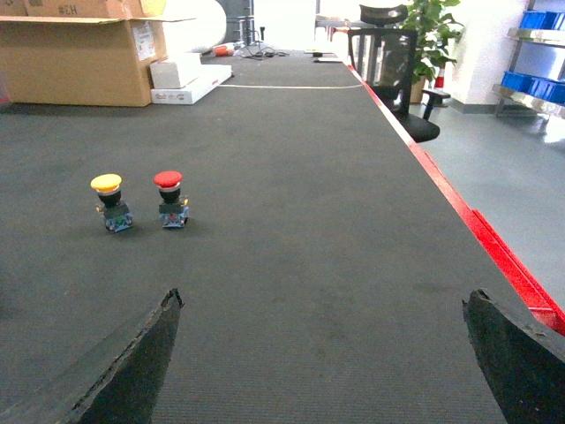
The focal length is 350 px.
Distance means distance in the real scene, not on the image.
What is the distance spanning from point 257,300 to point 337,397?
137mm

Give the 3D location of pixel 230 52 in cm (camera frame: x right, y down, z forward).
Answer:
(-35.7, -106.4, 224.8)

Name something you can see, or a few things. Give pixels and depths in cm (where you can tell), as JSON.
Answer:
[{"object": "red strip", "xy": [499, 260], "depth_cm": 47.4}, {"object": "office chair", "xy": [397, 71]}]

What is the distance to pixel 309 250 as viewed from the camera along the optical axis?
484 millimetres

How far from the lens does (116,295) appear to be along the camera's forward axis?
40.6 cm

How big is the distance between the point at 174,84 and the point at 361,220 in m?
0.885

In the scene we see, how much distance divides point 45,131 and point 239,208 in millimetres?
689

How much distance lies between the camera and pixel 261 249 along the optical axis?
0.484m

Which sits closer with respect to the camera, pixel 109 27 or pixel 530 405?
pixel 530 405

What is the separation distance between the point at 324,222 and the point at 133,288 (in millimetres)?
284

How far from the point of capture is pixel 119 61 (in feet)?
3.494

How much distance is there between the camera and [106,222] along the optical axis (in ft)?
1.646

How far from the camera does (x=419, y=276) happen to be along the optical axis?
17.33 inches

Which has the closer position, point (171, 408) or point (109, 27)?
point (171, 408)

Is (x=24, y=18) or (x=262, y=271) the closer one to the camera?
(x=262, y=271)

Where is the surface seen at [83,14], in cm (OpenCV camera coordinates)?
(-59.2, -59.8, 103.0)

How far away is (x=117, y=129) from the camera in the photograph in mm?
948

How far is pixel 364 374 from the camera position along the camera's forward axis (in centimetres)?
32.2
